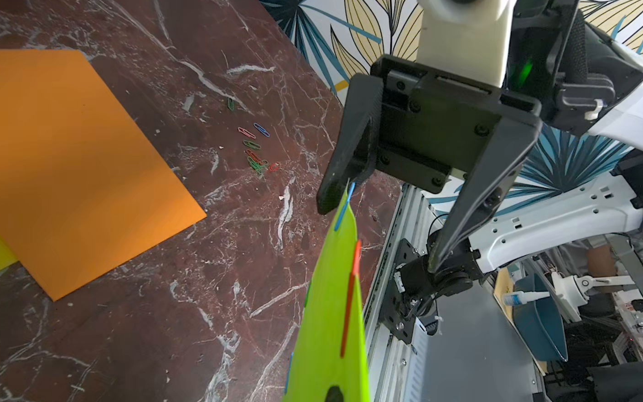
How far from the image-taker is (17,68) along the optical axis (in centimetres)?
31.1

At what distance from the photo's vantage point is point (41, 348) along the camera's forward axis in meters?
0.226

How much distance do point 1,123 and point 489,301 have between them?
0.896 metres

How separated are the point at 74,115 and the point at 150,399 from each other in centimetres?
26.0

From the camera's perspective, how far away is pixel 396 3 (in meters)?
0.623

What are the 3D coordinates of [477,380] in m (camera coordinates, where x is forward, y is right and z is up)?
(0.548, 0.301, -0.323)

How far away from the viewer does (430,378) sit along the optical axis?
0.470 m

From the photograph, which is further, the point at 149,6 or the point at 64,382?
the point at 149,6

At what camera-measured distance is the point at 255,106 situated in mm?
513

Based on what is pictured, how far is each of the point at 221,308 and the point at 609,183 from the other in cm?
48.8

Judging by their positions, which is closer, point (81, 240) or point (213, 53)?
point (81, 240)

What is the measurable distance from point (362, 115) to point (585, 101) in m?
0.177

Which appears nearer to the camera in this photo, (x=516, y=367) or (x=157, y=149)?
(x=157, y=149)

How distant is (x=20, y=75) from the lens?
30.9 cm

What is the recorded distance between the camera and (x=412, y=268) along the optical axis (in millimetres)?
513

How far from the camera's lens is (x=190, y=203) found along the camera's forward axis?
0.356 meters

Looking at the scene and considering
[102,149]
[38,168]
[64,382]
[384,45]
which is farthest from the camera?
[384,45]

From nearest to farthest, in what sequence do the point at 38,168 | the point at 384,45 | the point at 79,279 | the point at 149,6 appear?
1. the point at 79,279
2. the point at 38,168
3. the point at 149,6
4. the point at 384,45

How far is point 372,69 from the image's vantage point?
0.642ft

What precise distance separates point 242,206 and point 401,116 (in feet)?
0.854

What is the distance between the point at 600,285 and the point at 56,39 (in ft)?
5.318

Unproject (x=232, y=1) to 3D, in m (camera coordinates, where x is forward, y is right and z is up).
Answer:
(0.619, -0.165, 0.350)

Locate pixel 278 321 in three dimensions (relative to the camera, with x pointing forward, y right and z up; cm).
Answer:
(35.4, -4.9, -13.2)
